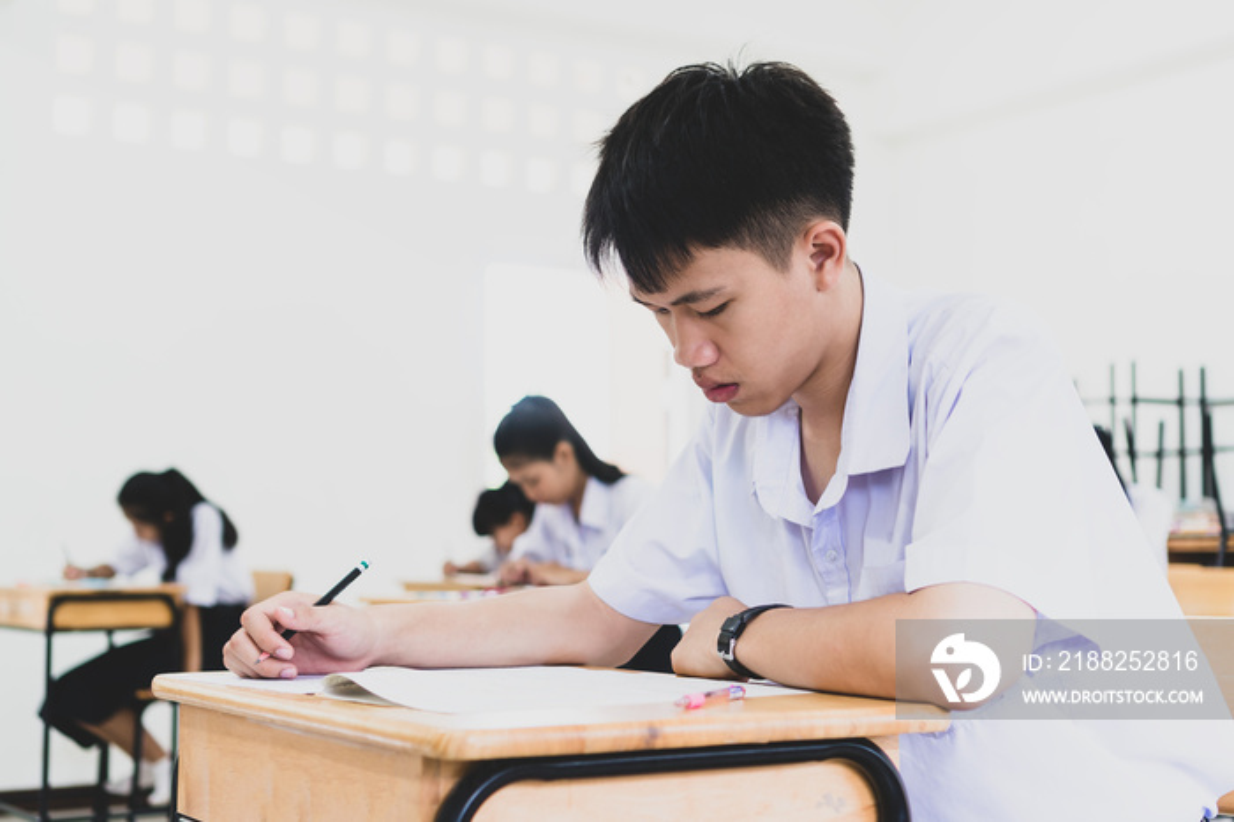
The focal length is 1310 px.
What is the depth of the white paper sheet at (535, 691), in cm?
100.9
